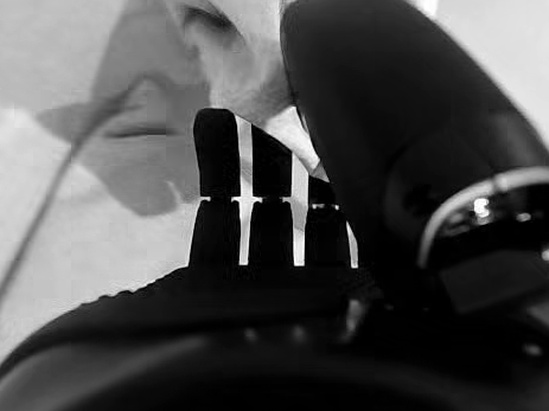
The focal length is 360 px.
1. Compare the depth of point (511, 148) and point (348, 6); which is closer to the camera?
Point (511, 148)
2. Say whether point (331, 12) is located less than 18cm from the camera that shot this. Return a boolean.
True
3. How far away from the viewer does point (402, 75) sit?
About 6.0cm
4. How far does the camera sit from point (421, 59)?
About 6.1cm
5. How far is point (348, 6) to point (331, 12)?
About 0.4cm
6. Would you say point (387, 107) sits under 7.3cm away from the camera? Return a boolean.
True
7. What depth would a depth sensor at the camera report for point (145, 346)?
About 6.5cm
